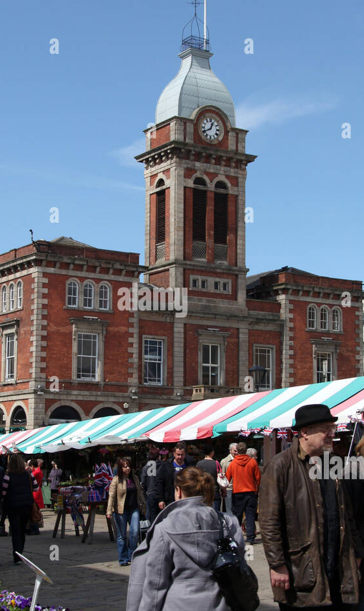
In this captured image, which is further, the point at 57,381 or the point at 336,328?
the point at 336,328

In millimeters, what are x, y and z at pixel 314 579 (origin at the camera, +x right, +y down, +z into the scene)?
(762, 1575, 5099)

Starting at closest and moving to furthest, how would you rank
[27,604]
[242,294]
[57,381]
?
1. [27,604]
2. [57,381]
3. [242,294]

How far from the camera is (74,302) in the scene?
49667 millimetres

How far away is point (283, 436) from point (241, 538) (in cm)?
1501

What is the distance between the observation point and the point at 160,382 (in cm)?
5229

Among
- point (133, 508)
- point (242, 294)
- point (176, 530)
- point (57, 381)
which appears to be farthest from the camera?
point (242, 294)

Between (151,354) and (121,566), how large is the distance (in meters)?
38.1

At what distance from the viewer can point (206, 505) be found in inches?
211

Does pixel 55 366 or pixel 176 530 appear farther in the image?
pixel 55 366

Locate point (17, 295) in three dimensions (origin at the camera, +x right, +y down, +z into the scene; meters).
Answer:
(-9.36, -0.59, 50.44)

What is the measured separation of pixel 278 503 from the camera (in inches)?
207

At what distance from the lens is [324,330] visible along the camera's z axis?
5960 centimetres

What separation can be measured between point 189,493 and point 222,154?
5311 centimetres

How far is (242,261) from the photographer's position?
2264 inches

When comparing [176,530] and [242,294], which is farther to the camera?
[242,294]

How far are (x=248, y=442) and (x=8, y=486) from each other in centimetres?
1465

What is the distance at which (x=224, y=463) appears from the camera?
61.6 feet

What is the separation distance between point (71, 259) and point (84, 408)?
8317 millimetres

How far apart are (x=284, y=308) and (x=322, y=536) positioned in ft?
174

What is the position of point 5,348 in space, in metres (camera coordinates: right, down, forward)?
(-10.16, 2.46, 50.86)

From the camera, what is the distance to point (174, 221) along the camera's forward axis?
2177 inches

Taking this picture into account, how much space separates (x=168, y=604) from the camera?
5148mm
